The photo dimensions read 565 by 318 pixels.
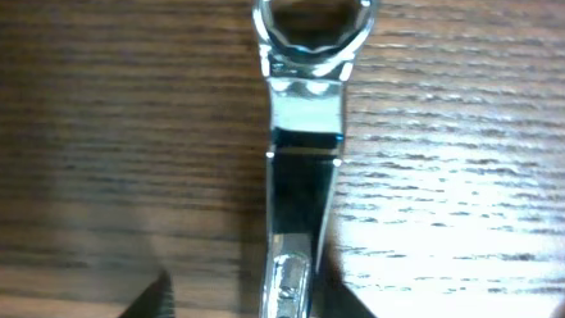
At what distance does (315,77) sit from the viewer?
0.068m

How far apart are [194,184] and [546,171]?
0.232 feet

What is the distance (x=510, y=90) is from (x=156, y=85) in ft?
0.214

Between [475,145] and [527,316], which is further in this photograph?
[527,316]

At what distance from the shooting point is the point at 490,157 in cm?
8.5

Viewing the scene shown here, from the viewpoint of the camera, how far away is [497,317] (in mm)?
104

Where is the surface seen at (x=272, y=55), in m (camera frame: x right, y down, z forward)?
(-0.002, -0.017, 0.067)

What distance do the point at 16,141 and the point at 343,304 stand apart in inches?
2.81

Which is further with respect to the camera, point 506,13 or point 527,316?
point 527,316

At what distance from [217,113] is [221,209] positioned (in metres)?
0.021

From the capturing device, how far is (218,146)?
0.265 feet

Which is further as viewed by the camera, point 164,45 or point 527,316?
point 527,316

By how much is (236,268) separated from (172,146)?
0.032 m

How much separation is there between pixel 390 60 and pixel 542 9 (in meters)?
0.026

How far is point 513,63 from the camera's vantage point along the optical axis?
3.01 inches

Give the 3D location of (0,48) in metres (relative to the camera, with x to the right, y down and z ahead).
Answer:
(-0.050, -0.020, 0.069)

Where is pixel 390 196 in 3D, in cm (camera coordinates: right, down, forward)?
(2.2, 0.8, 8.8)

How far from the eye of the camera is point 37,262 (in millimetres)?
90

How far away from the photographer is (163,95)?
75 millimetres

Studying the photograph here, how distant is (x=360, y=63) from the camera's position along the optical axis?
76mm

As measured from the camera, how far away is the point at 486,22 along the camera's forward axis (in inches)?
2.91
